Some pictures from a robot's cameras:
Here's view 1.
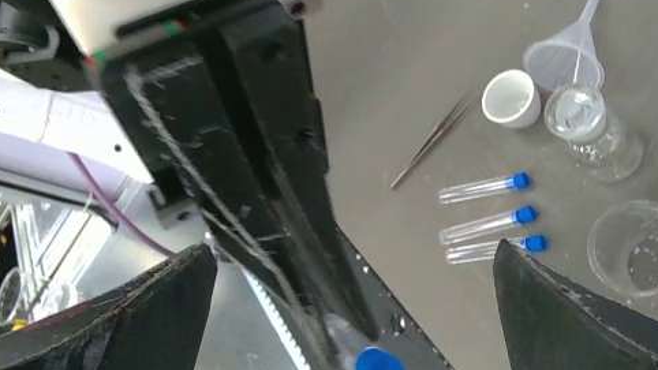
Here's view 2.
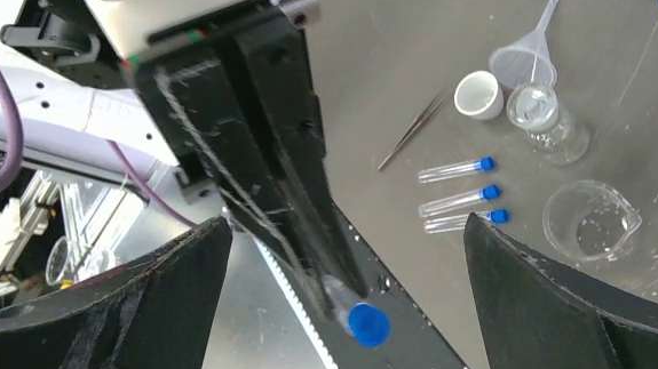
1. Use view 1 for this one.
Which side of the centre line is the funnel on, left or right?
Right.
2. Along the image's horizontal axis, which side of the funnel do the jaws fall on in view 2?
Left.
